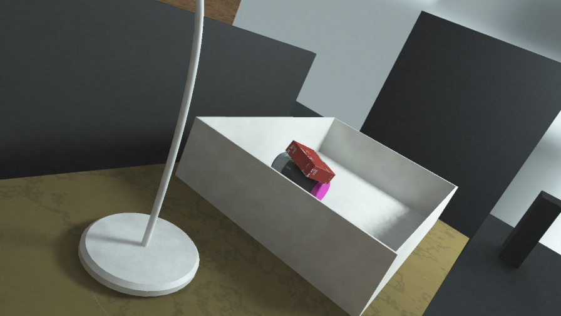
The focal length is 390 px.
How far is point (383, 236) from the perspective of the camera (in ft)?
2.785

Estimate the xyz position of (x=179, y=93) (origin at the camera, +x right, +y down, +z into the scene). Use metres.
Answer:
(-0.241, -0.154, 0.933)

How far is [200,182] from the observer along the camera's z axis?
0.694m

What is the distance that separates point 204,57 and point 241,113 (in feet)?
0.851

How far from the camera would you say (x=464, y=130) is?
1312 mm

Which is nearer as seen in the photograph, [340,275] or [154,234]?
[154,234]

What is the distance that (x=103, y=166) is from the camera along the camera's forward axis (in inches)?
34.40

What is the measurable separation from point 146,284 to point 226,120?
0.387 metres

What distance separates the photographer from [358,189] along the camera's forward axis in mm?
1062

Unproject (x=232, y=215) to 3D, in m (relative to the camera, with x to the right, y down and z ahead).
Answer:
(-0.081, 0.098, 0.661)

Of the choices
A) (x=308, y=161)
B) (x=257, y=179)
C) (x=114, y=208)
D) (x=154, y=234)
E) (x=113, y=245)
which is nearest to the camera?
(x=113, y=245)

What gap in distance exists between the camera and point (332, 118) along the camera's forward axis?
1.178 meters

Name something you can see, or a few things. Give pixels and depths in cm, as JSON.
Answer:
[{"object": "box", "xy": [310, 162], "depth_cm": 76.8}]

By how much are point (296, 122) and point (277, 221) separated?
0.432 m

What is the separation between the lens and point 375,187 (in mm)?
1138

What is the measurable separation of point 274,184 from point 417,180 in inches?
23.87

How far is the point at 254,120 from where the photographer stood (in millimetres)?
835

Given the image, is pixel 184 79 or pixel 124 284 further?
pixel 184 79
